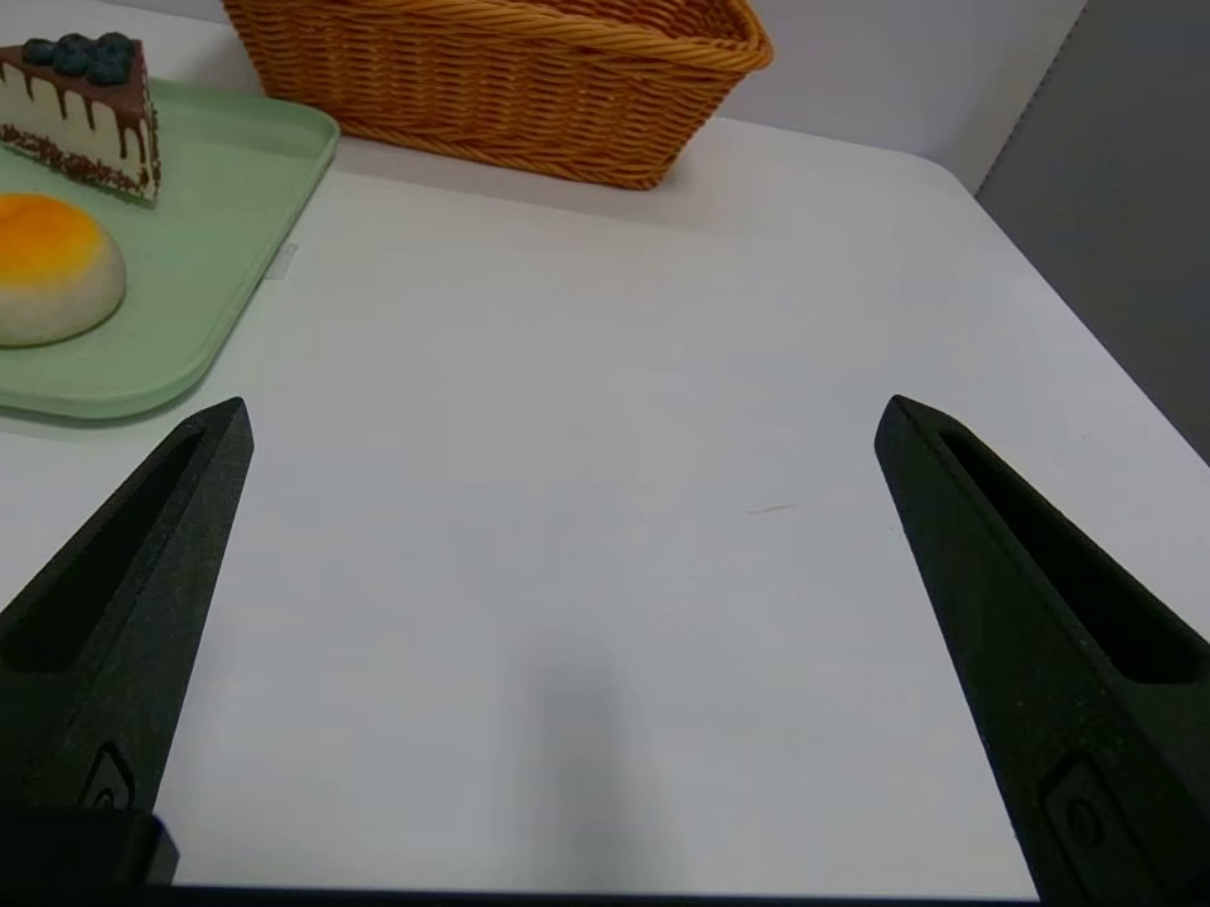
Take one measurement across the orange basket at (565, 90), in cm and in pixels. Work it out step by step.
Actual size ≈ 23.9 cm
Edge pixels: (269, 94), (726, 94)
Size in pixels = 726 − 269 = 457 px
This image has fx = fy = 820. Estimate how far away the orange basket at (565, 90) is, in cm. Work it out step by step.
Depth = focal length × actual size / size in pixels = 820 × 23.9 / 457 = 42.9 cm
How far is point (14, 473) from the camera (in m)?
0.24
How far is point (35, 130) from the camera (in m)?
0.35
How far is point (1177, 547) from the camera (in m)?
0.30
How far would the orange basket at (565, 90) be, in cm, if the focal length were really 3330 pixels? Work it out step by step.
Depth = focal length × actual size / size in pixels = 3330 × 23.9 / 457 = 174.2 cm
